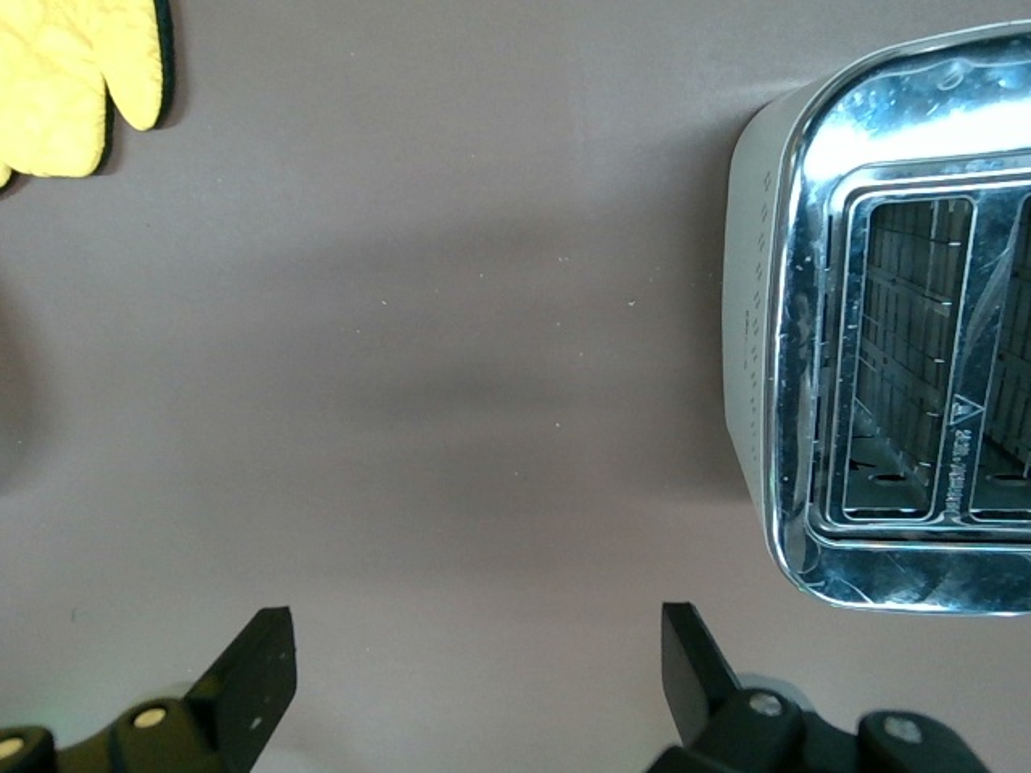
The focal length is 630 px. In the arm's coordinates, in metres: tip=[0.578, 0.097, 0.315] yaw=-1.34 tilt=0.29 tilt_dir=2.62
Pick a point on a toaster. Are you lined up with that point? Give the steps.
Toaster: at (886, 511)
Spot straight below the gripper: (587, 333)
Error right in the picture ~ 0.154 m
Error up in the picture ~ -0.036 m
Picture right, in the arm's axes = (cos(yaw), sin(yaw)) = (cos(-1.34), sin(-1.34)) = (0.229, -0.973)
Picture up, in the arm's axes = (-sin(yaw), cos(yaw)) = (0.973, 0.229)
Move = error right * picture right + error up * picture up = 0.154 * (0.229, -0.973) + (-0.036) * (0.973, 0.229) = (0.000, -0.158) m
New position = tip + move = (0.578, 0.097) + (0.000, -0.158) = (0.578, -0.061) m
Distance to move = sqrt(0.000**2 + (-0.158)**2) = 0.158 m
Lined up (within 0.02 m)? 0.158 >= 0.02, so no
